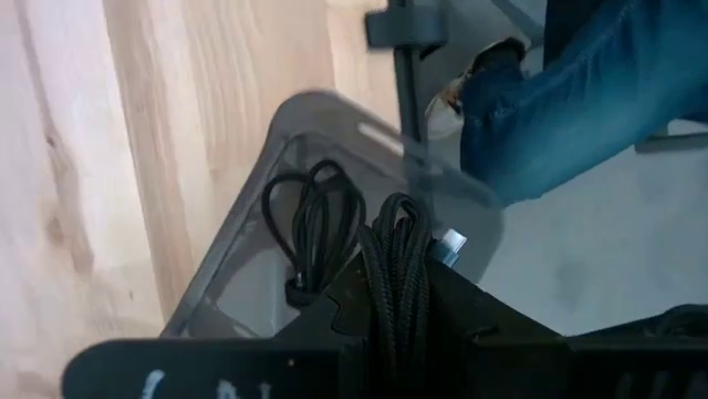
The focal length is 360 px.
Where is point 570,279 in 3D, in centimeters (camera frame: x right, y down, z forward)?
(77.9, 28.0, 129.9)

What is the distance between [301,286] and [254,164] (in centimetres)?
9.2

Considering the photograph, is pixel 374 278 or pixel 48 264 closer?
pixel 374 278

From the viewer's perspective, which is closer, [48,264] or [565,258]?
[48,264]

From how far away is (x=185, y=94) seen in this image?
24.2cm

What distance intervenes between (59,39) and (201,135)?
10.1 cm

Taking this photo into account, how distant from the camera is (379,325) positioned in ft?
0.243

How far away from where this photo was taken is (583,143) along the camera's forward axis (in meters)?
0.487

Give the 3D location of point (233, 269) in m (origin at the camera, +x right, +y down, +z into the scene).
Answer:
(-0.090, 0.049, 0.261)

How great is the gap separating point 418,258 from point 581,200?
4.644 ft

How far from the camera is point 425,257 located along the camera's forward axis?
3.69 inches

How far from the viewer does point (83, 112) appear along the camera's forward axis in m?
0.230

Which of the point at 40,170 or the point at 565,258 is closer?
the point at 40,170

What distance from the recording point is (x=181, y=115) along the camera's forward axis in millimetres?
243

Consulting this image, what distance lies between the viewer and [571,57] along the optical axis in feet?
1.629

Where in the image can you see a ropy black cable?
(395, 266)

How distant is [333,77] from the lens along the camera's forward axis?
262 mm

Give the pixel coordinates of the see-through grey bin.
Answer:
(444, 194)

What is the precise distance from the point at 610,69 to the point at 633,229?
1142 mm
